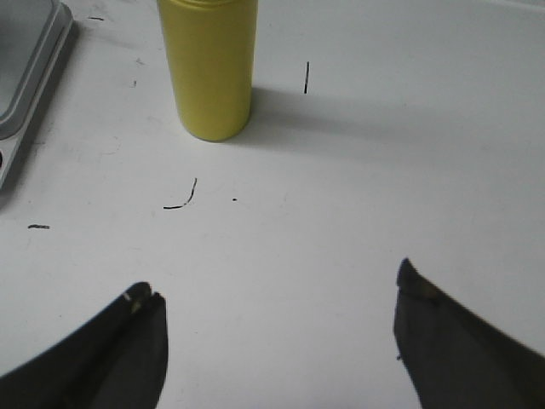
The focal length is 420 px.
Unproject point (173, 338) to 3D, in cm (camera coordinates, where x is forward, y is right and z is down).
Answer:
(29.5, -6.8, 10.1)

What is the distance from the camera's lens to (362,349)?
0.993ft

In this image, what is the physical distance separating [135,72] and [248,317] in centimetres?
24.3

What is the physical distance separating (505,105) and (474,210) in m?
0.125

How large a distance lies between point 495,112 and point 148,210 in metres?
0.332

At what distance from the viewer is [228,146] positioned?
0.364m

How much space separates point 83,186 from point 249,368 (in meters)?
0.190

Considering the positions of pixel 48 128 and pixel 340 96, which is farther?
pixel 340 96

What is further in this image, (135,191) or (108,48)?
(108,48)

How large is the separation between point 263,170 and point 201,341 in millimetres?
144

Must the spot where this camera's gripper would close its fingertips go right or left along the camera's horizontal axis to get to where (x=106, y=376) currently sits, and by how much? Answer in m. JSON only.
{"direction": "left", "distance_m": 0.034}

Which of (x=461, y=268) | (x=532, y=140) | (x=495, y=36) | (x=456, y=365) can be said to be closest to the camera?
(x=456, y=365)

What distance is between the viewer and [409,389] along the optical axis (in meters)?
0.294

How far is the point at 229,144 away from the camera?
0.365 m

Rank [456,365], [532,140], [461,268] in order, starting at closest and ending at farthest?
[456,365]
[461,268]
[532,140]

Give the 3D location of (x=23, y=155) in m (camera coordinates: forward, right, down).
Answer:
(0.340, -0.198, -0.031)

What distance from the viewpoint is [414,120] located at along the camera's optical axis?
1.287 feet

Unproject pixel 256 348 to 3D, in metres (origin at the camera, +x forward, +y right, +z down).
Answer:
(0.297, -0.009, 0.108)

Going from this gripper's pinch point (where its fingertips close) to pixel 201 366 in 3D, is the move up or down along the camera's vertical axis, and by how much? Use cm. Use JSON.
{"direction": "down", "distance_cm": 8.6}

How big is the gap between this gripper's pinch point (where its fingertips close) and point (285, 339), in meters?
0.198

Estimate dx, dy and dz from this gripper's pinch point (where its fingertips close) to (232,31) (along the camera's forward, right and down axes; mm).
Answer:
(142, -26, -132)

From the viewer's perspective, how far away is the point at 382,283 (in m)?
0.324

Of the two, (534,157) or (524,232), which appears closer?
(524,232)

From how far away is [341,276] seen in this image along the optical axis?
32.4 cm

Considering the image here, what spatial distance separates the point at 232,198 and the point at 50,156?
151mm

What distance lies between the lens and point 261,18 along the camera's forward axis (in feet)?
1.409

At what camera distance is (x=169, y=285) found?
1.019 feet
